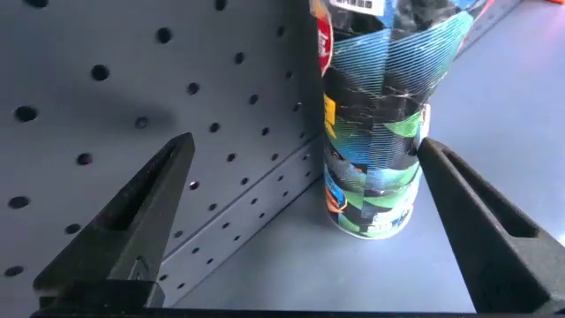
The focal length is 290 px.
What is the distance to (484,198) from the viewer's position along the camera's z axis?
0.093 meters

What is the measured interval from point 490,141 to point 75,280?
11.77 inches

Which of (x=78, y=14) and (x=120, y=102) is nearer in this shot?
(x=78, y=14)

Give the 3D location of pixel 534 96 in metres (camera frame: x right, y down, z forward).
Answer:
(0.241, -0.063, 0.273)

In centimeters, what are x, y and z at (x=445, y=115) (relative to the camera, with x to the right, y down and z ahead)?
(15.5, -4.5, 27.3)

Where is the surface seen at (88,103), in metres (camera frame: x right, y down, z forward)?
(-0.066, -0.020, 0.098)

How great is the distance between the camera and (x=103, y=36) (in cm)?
9.0

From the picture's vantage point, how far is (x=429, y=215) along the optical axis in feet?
0.723

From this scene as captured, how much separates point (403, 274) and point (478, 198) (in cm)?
13.0

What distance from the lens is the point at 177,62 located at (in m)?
0.111

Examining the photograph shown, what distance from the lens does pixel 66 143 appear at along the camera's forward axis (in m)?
0.101

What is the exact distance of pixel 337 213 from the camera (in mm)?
201

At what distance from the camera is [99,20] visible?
0.087 metres

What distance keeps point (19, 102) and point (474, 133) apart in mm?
305

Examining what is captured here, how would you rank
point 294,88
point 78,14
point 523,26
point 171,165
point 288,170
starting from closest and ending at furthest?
1. point 78,14
2. point 171,165
3. point 294,88
4. point 288,170
5. point 523,26

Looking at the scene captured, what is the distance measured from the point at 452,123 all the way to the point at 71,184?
0.290 meters

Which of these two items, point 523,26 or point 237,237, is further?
point 523,26

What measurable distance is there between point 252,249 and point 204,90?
13.9 cm

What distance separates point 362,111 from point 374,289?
0.439ft

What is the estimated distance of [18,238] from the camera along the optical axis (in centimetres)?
10.8

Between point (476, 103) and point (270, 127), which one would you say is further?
point (476, 103)

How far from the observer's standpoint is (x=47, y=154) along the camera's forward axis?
0.098 meters

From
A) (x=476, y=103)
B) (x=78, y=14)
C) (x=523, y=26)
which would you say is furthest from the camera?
(x=523, y=26)
